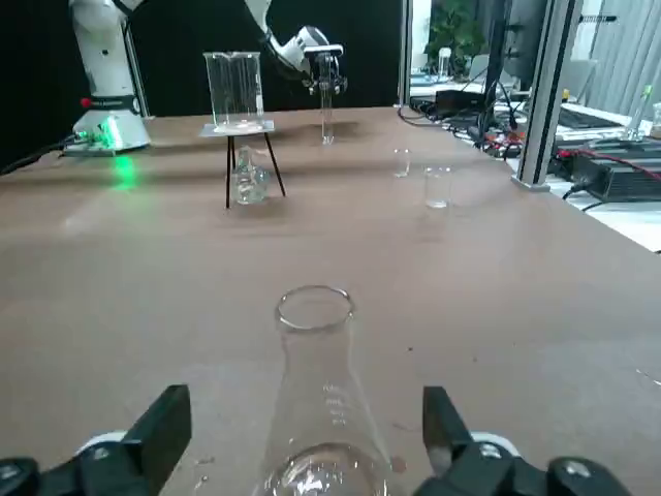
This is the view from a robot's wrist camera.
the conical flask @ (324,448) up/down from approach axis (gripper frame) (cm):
down 10
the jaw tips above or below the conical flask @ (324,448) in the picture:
above
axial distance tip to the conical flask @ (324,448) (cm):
11
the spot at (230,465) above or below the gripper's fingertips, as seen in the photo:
below
